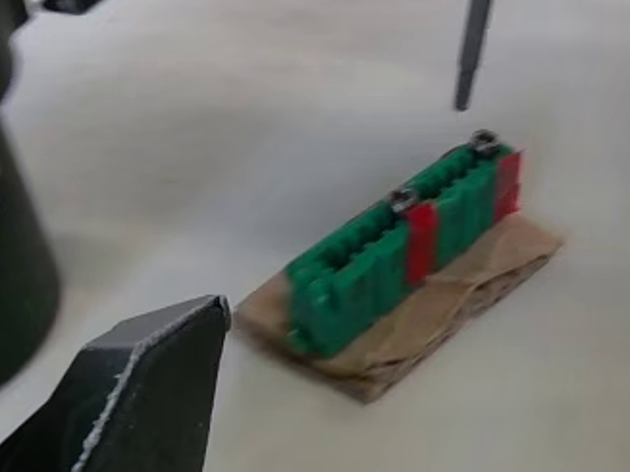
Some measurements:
| the spot at pixel [149, 341] vs the spot at pixel [239, 174] nearer | spot at pixel [149, 341] |
| measured depth of the spot at pixel [313, 311] (meters) | 0.107 |
| camera-to-spot at pixel [299, 457] distance (meters) | 0.102 |
| camera-to-spot at pixel [183, 214] distance (meters) | 0.141 |
